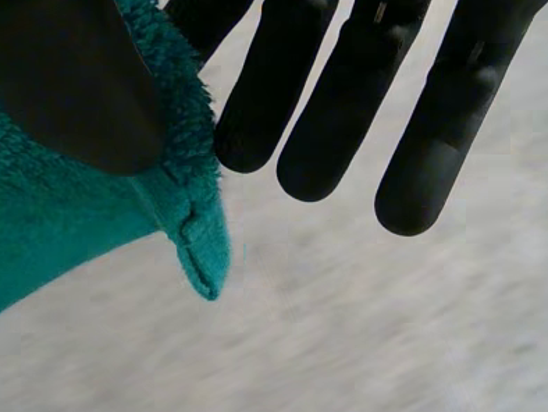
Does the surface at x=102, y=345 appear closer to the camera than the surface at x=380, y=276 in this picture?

Yes

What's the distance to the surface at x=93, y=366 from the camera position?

~46.9 cm

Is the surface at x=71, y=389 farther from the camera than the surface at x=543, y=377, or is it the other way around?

The surface at x=543, y=377

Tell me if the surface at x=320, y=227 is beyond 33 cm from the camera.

Yes

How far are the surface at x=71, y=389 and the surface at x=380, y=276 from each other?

~32.3 cm

